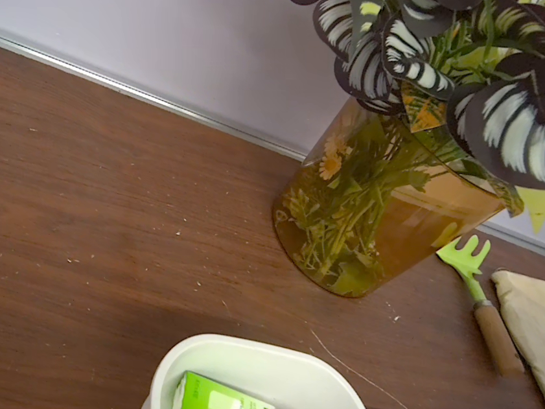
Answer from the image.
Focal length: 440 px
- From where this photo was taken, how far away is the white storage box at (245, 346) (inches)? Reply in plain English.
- The camera sees the white storage box at (245, 346) at a depth of 11.7 in.
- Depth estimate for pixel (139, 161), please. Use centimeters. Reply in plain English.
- The estimated depth of pixel (139, 161) from the camera is 44.1 cm.
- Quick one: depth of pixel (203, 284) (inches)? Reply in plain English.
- Pixel (203, 284) is at a depth of 15.5 in.
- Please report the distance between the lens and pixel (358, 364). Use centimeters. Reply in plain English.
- Pixel (358, 364) appears at a camera distance of 44.5 cm.
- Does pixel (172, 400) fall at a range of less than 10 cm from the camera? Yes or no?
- No.
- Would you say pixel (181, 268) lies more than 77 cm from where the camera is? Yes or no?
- No.
